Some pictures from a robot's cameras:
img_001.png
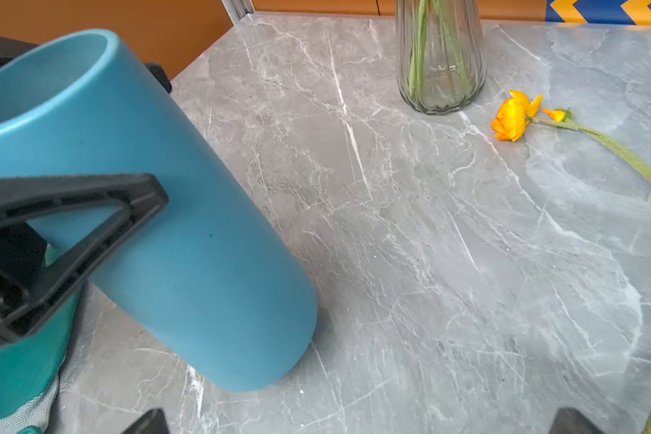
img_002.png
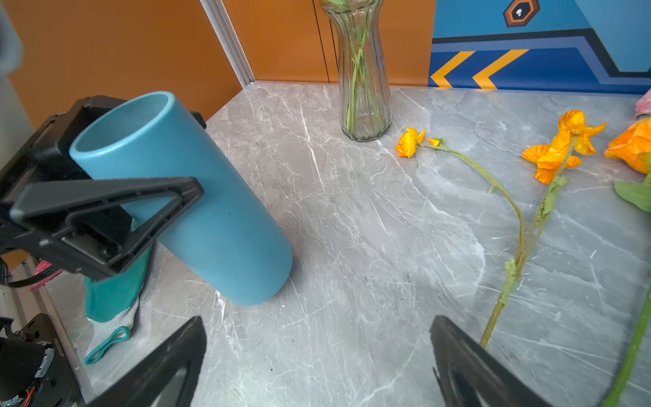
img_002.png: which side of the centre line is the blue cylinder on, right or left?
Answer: Left
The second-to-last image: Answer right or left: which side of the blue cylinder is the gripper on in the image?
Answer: Right
